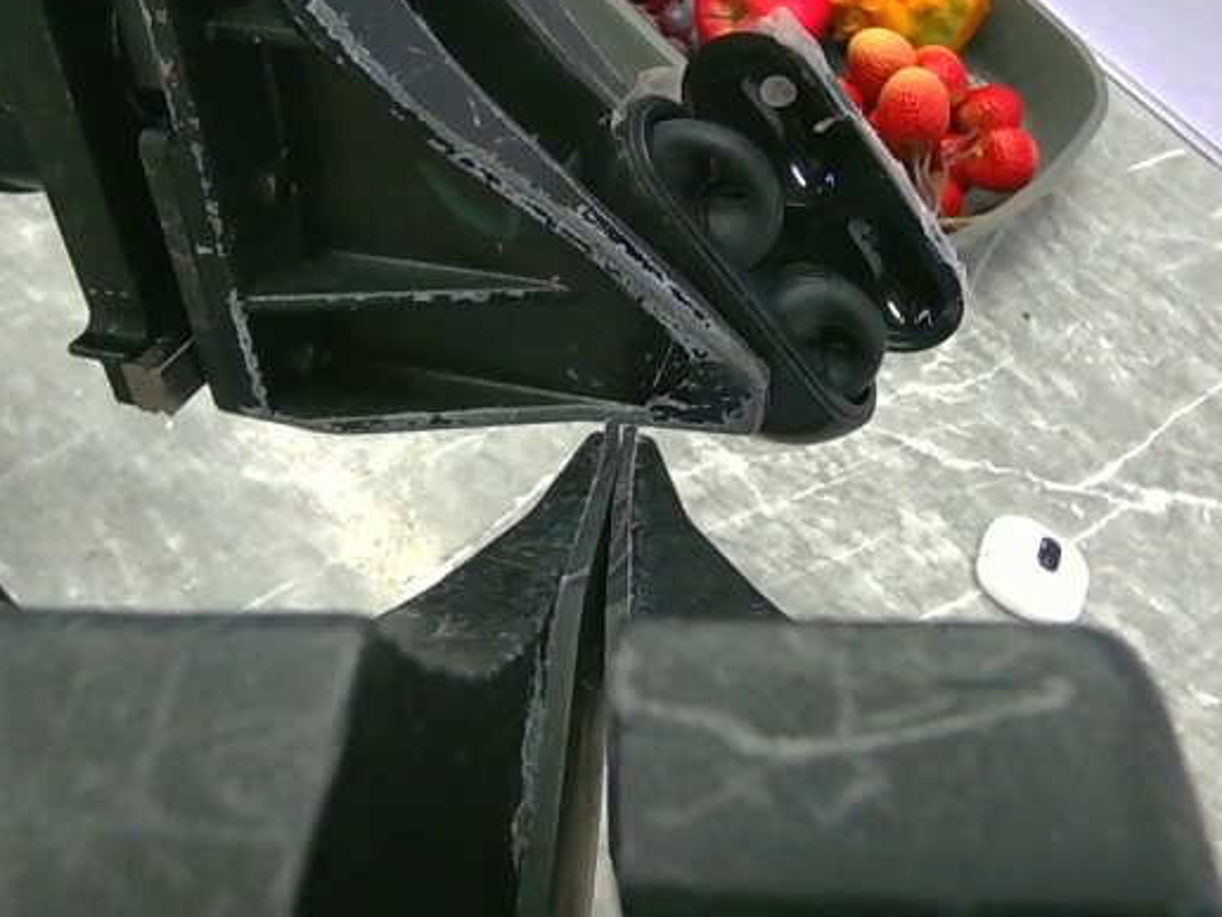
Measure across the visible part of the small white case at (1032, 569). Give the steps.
Physical size ≈ 5.4 cm
Endpoints: (979, 552), (1087, 588)
Size in pixels = √((1087 − 979)² + (588 − 552)²) = 114 px
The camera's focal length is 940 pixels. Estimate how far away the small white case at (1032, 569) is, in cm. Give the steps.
Distance = focal length × physical size / size in pixels = 940 × 5.4 / 114 = 44.5 cm
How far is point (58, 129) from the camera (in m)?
0.123
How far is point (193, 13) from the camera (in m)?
0.113
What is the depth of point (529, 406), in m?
0.152
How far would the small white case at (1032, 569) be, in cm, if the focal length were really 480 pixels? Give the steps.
Distance = focal length × physical size / size in pixels = 480 × 5.4 / 114 = 22.7 cm
